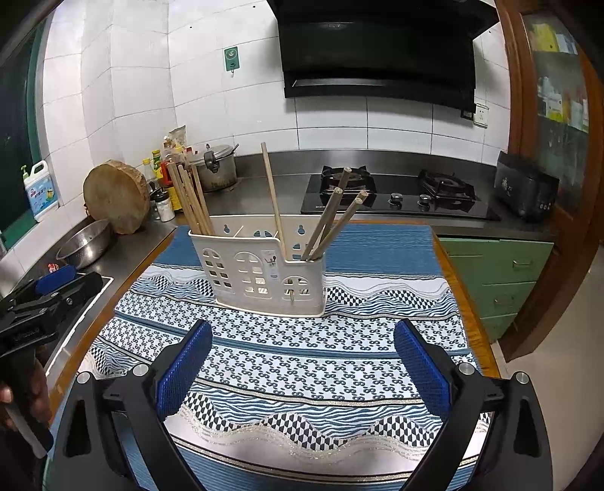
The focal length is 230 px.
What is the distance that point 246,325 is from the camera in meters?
0.35

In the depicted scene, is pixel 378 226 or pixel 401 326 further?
pixel 378 226

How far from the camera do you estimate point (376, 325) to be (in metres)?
0.32

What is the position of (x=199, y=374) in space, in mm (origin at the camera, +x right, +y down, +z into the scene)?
(-143, 165, 277)

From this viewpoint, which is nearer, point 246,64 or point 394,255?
point 394,255

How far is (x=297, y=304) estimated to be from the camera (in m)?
0.34

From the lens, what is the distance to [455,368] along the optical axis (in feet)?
0.21

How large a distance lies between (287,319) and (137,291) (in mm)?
358

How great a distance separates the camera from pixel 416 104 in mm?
802

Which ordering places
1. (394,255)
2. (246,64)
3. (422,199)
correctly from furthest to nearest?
(246,64), (422,199), (394,255)

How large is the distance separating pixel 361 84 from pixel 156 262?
994 mm

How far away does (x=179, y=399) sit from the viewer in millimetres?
68

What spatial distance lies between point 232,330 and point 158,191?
2.269 ft

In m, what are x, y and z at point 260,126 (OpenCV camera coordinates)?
(-0.193, -0.625, 0.975)

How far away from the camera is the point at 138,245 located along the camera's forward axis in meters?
0.65

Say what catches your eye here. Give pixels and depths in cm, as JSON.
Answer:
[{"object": "single chopstick", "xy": [274, 198], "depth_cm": 31.7}, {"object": "holder", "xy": [261, 272], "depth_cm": 31.1}]

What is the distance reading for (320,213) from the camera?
0.70 metres

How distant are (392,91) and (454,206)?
1.807ft
